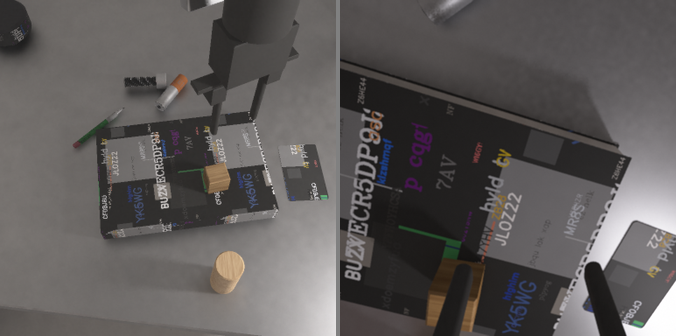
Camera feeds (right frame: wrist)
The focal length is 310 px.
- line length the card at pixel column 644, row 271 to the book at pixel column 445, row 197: 6.1 inches.
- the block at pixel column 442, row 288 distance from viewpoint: 6.8 inches.
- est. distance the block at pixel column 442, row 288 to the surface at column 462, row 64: 5.1 inches.
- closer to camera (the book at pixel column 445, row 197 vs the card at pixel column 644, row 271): The book.
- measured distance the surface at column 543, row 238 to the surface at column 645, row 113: 3.9 inches.
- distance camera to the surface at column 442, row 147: 6.8 inches.
